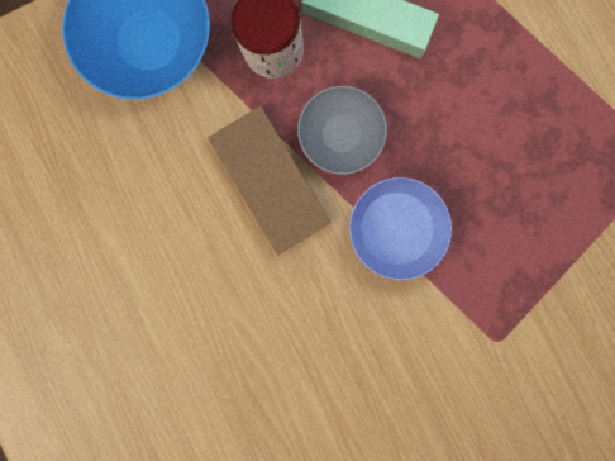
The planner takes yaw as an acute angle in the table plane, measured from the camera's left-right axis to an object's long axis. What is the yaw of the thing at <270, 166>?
Approx. 59°
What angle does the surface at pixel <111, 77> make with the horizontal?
Approx. 53°
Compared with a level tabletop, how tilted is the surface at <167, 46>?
Approx. 0°
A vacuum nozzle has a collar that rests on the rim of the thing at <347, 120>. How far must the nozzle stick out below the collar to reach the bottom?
Approx. 3 cm
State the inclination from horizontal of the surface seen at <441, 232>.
Approx. 70°
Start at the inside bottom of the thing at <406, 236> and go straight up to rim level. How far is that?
Approx. 4 cm
